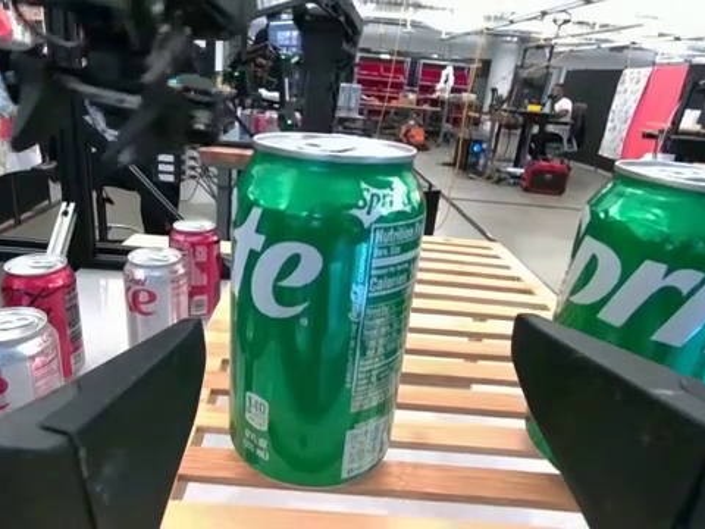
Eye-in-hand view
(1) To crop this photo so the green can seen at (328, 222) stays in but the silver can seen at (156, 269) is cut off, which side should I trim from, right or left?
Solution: left
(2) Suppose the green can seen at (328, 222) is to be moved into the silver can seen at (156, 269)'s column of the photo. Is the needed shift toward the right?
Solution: no
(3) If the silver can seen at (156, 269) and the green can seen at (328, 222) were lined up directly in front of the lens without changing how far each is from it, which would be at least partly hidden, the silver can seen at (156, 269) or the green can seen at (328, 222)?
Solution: the silver can
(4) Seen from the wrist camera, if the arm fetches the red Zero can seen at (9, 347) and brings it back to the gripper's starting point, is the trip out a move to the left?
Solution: yes
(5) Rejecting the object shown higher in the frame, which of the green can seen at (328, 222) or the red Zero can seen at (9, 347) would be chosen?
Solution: the red Zero can
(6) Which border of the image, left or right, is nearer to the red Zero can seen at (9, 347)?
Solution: left
